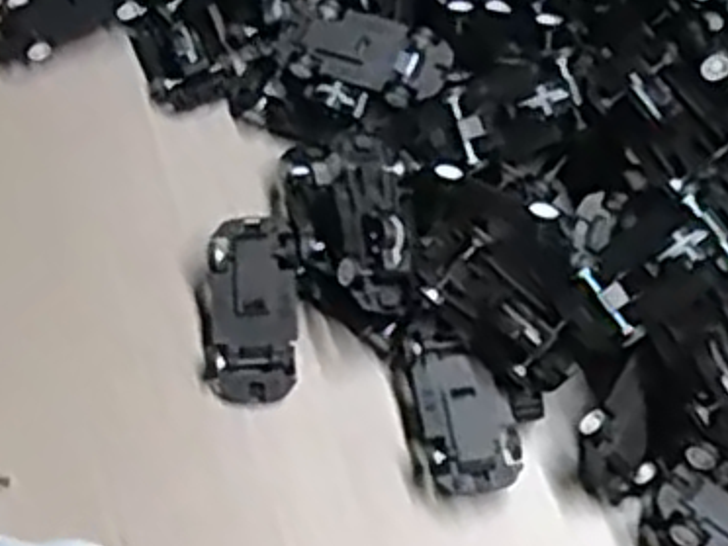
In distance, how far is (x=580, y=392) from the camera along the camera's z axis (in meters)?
0.405

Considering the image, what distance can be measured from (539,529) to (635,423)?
1.84 inches

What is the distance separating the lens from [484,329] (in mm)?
395

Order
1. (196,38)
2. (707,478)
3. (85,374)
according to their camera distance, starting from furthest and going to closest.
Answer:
(196,38)
(85,374)
(707,478)

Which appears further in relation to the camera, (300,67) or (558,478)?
(300,67)

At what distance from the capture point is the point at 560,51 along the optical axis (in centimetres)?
41.2

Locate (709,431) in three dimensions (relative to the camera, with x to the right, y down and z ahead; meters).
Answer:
(0.107, 0.049, 0.376)

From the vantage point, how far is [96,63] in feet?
1.565

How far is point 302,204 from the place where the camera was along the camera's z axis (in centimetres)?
43.2

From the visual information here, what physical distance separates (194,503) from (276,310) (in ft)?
0.236

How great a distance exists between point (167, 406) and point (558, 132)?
0.165 meters

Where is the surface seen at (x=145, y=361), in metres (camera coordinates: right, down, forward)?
(-0.077, 0.031, 0.417)

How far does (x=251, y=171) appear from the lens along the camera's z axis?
1.475 ft

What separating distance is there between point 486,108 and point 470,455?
120 mm

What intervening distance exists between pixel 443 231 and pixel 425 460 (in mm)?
77

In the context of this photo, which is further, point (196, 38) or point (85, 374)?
point (196, 38)

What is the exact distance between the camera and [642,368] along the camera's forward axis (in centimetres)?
38.9

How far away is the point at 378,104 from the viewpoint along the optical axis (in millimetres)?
440

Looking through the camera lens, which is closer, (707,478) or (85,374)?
(707,478)

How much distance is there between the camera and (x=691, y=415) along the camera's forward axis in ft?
1.238

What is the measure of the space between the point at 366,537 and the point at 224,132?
0.550 ft

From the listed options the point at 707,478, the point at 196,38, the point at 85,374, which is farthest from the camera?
the point at 196,38

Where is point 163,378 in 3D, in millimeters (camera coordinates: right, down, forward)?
(-71, 37, 414)
